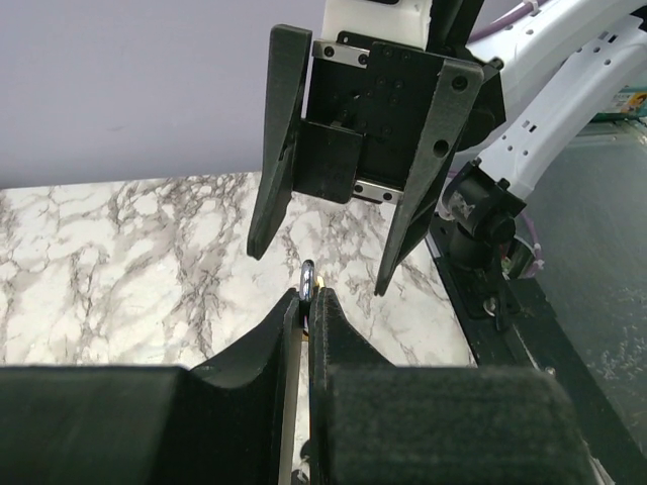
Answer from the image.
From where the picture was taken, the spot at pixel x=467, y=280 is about 53.8 centimeters away.
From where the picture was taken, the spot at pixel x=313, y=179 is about 25.7 centimeters away.
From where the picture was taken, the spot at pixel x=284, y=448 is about 6.9 centimeters away.
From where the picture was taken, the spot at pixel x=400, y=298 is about 52.7 centimeters away.
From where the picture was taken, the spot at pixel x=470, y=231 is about 47.9 centimeters away.
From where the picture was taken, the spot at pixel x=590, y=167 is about 73.5 centimeters away.
